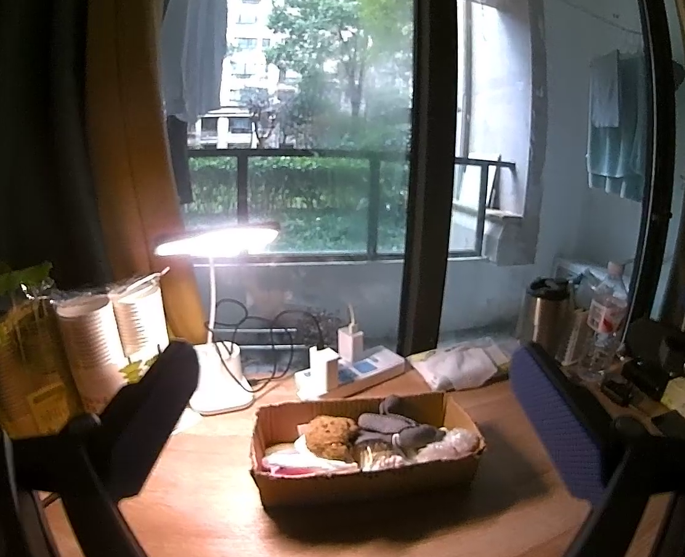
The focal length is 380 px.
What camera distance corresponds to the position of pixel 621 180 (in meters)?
1.47

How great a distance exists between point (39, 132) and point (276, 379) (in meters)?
0.55

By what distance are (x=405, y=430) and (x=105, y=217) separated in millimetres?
492

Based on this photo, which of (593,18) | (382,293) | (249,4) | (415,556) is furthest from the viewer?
(593,18)

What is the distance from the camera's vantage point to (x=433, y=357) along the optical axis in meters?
0.66

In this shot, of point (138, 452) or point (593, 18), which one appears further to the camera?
point (593, 18)

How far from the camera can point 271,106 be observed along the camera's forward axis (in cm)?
63.3

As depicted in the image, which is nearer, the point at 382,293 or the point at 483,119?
the point at 382,293

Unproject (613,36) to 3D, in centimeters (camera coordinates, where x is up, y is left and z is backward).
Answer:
(99.1, -115.8, -103.8)

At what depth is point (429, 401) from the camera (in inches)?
19.54

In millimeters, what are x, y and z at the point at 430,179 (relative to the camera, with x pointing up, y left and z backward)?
(185, -167, -682)

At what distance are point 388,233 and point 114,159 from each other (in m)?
0.53

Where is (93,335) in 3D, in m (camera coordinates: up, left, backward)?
(-0.071, 0.277, -0.352)

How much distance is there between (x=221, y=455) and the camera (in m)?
0.45

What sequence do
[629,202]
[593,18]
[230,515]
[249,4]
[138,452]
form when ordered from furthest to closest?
[629,202]
[593,18]
[249,4]
[230,515]
[138,452]

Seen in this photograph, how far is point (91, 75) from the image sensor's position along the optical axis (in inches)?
14.47

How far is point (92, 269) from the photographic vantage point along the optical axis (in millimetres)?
462

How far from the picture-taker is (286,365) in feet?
2.26

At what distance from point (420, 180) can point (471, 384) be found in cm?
38.8

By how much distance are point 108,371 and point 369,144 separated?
593mm

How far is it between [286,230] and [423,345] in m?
0.38

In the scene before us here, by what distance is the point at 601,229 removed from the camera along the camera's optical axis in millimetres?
1701

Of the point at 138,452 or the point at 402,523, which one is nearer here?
the point at 138,452
